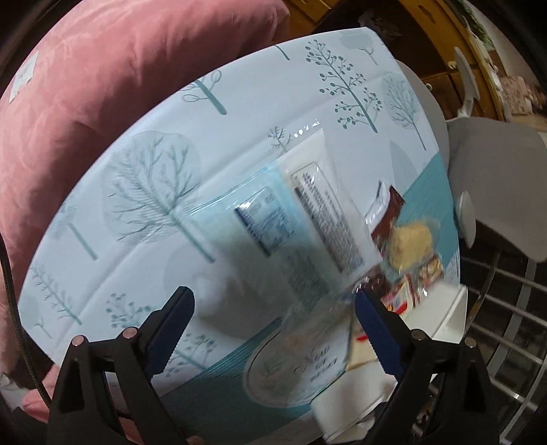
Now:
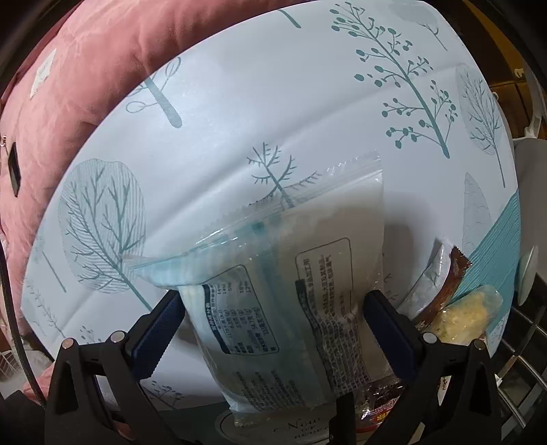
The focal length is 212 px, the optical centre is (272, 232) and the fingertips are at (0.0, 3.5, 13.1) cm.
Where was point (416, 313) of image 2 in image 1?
[374, 225]
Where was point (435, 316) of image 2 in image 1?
[389, 233]
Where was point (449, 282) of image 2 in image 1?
[393, 208]
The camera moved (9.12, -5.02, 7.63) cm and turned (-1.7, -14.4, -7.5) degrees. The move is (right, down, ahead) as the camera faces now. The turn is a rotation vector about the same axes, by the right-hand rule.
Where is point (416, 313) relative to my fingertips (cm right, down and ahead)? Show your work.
Match in image 1: (374, 225)
Lens distortion: too large to triangulate
Depth by eye: about 11.2 cm
Right of the camera: about 9.8 cm
Down from the camera: about 5.5 cm
From the fingertips = (right, down, depth) - fingertips = (9.8, 5.5, 11.2) - (0.0, 3.5, 13.1) = (9.8, 2.0, -1.9) cm
If I closed now, would that point be between the fingertips? no
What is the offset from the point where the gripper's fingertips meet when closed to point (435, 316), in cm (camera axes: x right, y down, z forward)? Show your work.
Match in image 1: (389, 233)
Lens distortion: too large to triangulate
Depth by eye: about 12.2 cm
Right of the camera: about 13.1 cm
Down from the camera: about 6.8 cm
From the fingertips = (right, down, depth) - fingertips = (13.1, 6.8, 12.2) - (0.0, 3.5, 13.1) = (13.1, 3.3, -0.9) cm
If I closed now, would that point be between the fingertips? no
